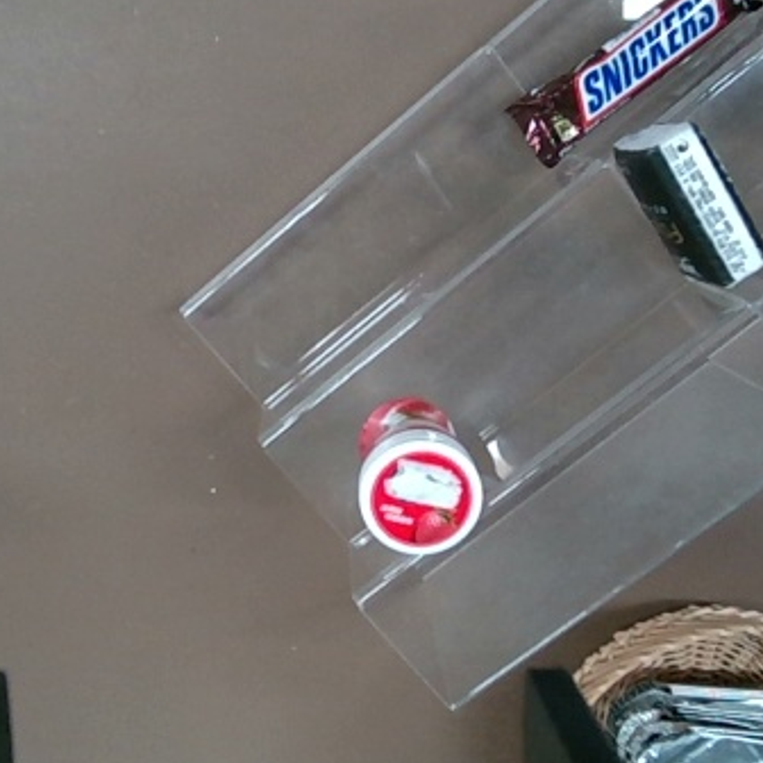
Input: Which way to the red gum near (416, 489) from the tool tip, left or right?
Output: right
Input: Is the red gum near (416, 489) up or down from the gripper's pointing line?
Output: down
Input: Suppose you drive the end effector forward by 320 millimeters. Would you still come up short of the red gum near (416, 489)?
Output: no
